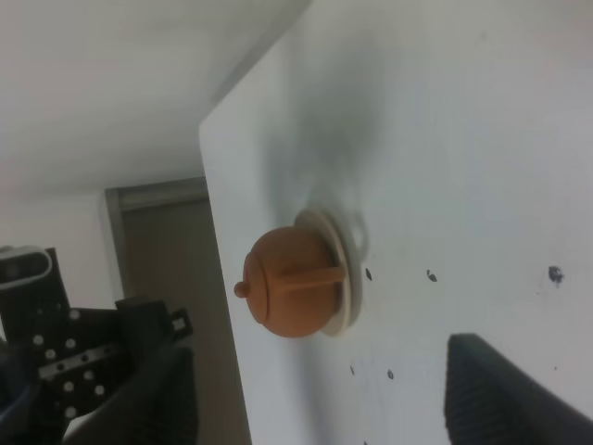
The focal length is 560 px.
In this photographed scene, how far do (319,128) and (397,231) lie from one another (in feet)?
0.36

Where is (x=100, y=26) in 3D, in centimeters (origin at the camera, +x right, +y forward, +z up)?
(-13.4, 38.9, 13.8)

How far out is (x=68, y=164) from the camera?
0.71 m

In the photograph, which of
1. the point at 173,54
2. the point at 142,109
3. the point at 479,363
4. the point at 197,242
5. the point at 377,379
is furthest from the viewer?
the point at 197,242

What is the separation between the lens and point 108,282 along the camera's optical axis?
35.49 inches

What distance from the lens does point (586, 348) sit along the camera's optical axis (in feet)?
0.64

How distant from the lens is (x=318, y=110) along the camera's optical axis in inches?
14.93

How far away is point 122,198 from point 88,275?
13.6 centimetres

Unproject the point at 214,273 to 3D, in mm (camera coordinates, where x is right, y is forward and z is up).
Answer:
(-137, 957, -81)

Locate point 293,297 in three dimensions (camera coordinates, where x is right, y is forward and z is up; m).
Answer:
(-0.001, 0.375, -0.048)

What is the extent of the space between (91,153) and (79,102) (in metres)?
0.17

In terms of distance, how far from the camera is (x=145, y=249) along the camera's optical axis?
3.049 feet

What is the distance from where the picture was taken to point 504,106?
22.3 centimetres

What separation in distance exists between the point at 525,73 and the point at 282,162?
25.4cm

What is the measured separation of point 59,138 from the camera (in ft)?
2.00

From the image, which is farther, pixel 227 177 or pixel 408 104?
pixel 227 177

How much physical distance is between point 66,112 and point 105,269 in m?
0.41

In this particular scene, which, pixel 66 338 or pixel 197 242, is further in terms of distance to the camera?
pixel 197 242

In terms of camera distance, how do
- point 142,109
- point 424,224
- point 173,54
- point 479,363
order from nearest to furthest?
point 479,363 < point 424,224 < point 173,54 < point 142,109

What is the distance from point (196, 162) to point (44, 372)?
52.8cm

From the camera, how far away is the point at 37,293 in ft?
1.09

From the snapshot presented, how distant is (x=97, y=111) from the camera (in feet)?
1.80

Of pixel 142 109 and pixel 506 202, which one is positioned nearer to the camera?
pixel 506 202
